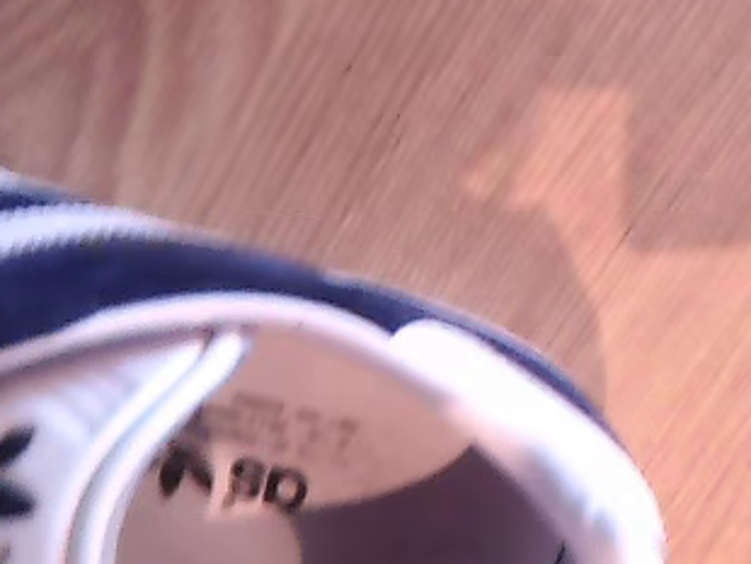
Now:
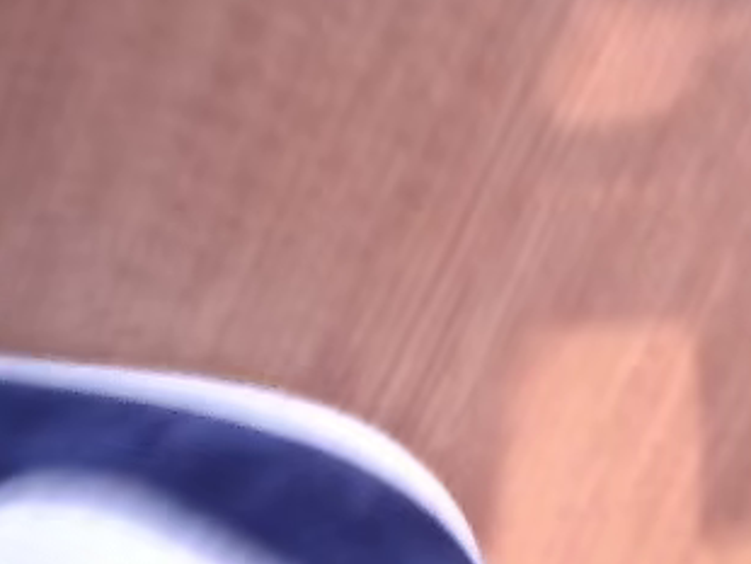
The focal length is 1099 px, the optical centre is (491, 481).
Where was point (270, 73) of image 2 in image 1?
[507, 158]
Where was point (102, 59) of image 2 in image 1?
[412, 135]
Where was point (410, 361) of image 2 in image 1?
[559, 343]
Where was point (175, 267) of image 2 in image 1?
[430, 263]
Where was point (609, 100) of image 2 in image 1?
[704, 203]
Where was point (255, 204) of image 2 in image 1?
[484, 233]
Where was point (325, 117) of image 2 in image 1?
[535, 188]
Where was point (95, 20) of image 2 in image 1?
[412, 112]
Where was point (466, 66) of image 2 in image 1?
[622, 170]
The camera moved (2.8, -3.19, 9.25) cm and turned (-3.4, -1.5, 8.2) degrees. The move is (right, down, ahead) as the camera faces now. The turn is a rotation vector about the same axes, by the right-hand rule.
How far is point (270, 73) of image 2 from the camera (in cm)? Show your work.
Match in image 1: (507, 158)
Lens distortion: small
With the camera's turn undone = (507, 158) rotated by (3.4, 1.5, -8.2) degrees = (484, 85)
Shift in x = 484 - 270 = 214 px
Pixels from centre = 484 - 491 = -7 px
Depth = (focal length × move right - pixels from centre × move ahead) / shift = (1099 × 2.8 - (-7) × 9.25) / 214 = (3077.2 - (-64.75)) / 214 = 3141.95 / 214 = 14.7 cm
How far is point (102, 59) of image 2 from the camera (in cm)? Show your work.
Match in image 1: (412, 135)
Lens distortion: small
With the camera's turn undone = (412, 135) rotated by (3.4, 1.5, -8.2) degrees = (385, 76)
Shift in x = 385 - 102 = 283 px
Pixels from centre = 385 - 491 = -106 px
Depth = (focal length × move right - pixels from centre × move ahead) / shift = (1099 × 2.8 - (-106) × 9.25) / 283 = (3077.2 - (-980.5)) / 283 = 4057.7 / 283 = 14.3 cm
